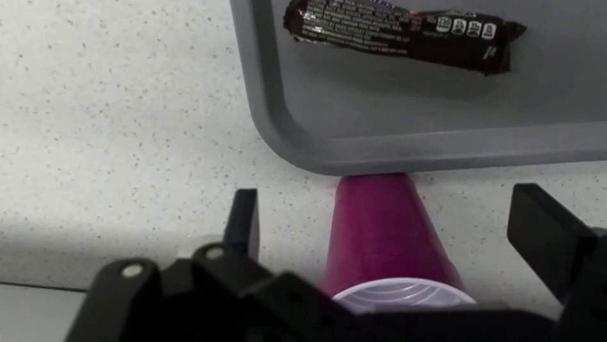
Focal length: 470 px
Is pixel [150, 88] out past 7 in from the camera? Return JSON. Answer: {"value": true}
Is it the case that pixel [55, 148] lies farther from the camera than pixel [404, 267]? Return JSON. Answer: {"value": true}
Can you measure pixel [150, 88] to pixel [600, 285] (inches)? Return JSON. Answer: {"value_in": 10.6}
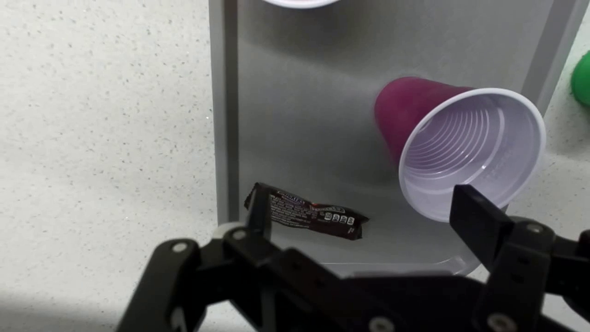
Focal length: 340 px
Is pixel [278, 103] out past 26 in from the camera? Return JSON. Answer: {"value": false}
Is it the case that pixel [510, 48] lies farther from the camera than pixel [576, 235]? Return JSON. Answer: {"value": false}
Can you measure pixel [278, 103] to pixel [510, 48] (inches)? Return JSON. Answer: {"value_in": 8.4}
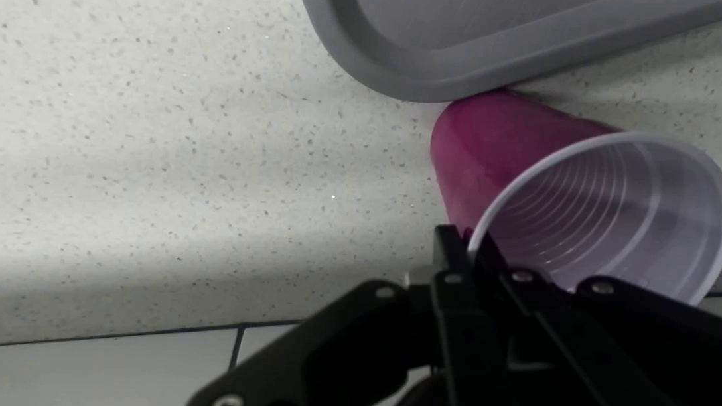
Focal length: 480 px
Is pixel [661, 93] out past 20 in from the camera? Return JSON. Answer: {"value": false}
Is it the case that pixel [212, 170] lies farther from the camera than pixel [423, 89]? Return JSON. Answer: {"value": true}
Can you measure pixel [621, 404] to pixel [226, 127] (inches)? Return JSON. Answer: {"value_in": 9.1}
